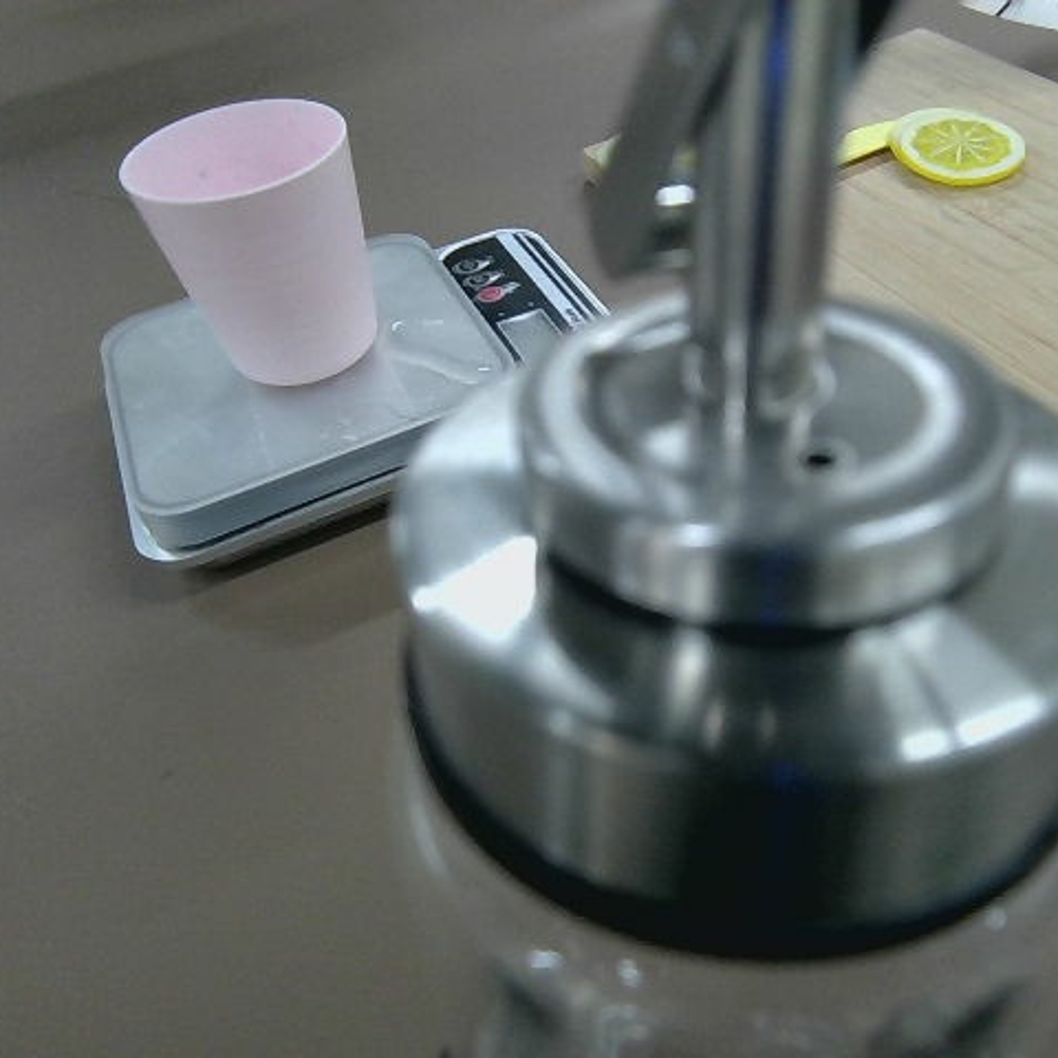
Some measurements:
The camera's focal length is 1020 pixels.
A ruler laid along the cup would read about 10.0 cm.
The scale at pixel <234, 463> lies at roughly 36.3 cm from the camera.
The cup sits 32.1 cm from the camera.
